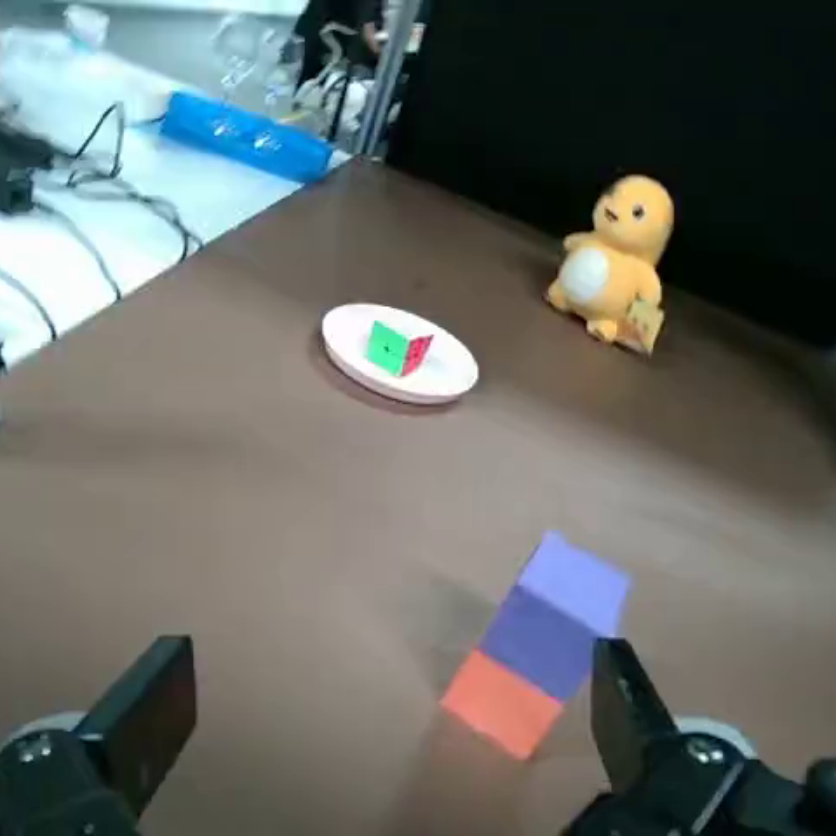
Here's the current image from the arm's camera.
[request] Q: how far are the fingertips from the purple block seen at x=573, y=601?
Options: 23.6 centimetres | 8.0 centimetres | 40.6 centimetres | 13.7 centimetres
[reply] 23.6 centimetres
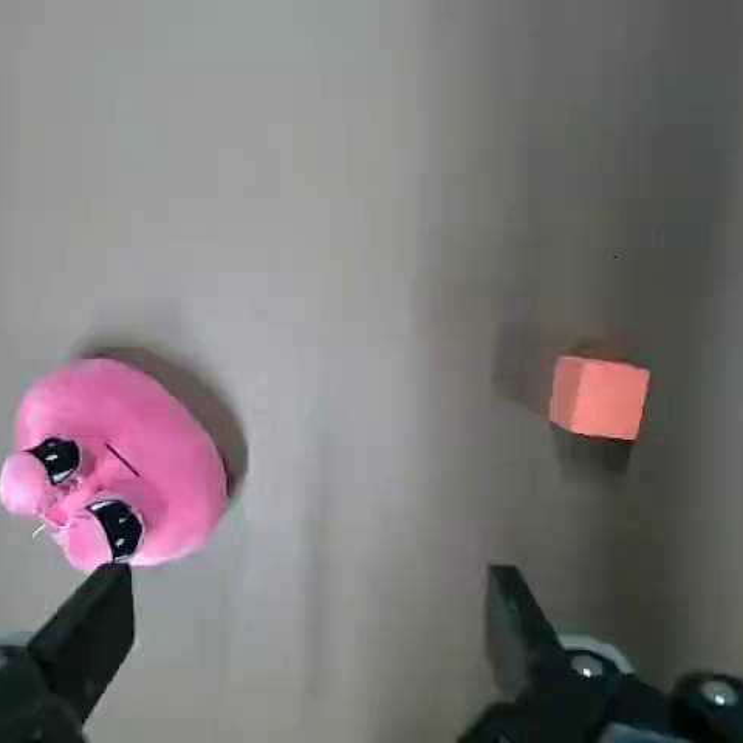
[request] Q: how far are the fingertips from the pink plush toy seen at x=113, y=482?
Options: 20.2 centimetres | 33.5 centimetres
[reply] 33.5 centimetres
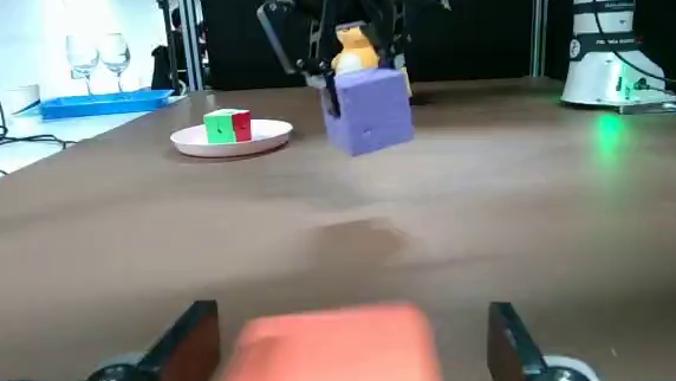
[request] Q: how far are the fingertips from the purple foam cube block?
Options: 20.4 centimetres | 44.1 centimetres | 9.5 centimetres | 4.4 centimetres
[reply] 20.4 centimetres
